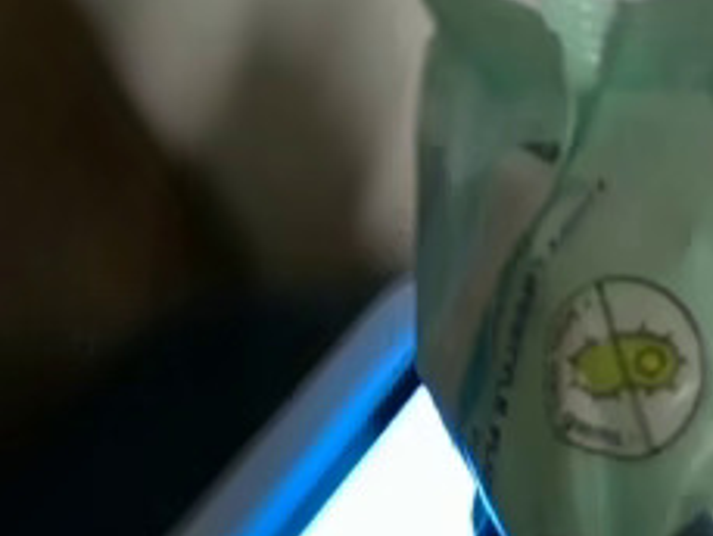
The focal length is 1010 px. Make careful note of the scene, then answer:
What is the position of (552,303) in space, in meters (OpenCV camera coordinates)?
(0.014, 0.003, 0.071)

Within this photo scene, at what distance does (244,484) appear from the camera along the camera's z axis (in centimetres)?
13.3

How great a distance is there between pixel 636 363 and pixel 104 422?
14.5cm

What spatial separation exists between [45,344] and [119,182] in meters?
0.036

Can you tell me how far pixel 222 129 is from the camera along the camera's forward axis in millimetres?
228

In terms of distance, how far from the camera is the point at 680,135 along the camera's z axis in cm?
7.2

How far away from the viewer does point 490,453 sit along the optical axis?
0.246 feet

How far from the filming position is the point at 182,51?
220 mm

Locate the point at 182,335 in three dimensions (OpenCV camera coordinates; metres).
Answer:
(-0.034, 0.013, 0.221)

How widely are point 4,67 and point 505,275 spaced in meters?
0.150

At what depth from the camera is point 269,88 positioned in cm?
21.7

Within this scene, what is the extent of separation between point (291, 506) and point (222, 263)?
0.110 m

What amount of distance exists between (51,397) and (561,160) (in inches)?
5.79

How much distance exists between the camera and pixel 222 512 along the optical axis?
131 millimetres

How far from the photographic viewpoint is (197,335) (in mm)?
221

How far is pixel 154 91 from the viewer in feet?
0.742

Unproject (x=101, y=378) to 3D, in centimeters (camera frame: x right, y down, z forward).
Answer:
(-4.7, 2.1, 21.0)
